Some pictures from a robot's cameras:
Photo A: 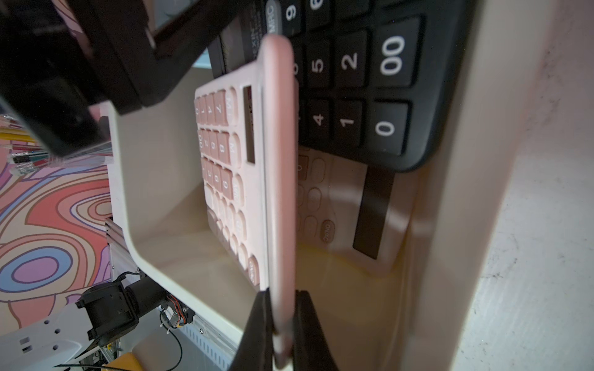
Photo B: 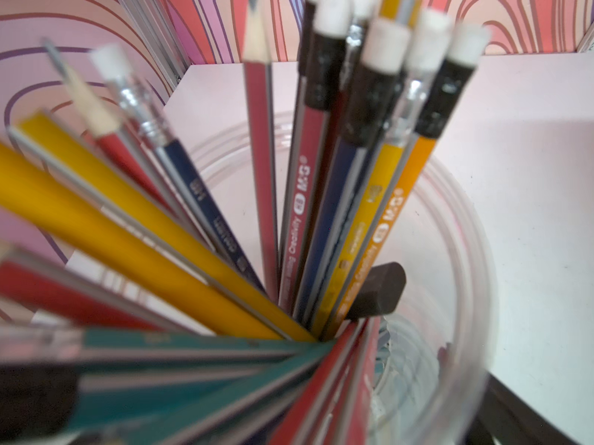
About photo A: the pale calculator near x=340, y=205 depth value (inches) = 6.3
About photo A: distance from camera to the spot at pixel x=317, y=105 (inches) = 4.5
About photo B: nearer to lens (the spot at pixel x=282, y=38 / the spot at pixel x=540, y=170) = spot at pixel x=540, y=170
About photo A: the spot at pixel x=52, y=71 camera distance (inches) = 2.4
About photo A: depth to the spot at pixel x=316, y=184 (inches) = 6.4
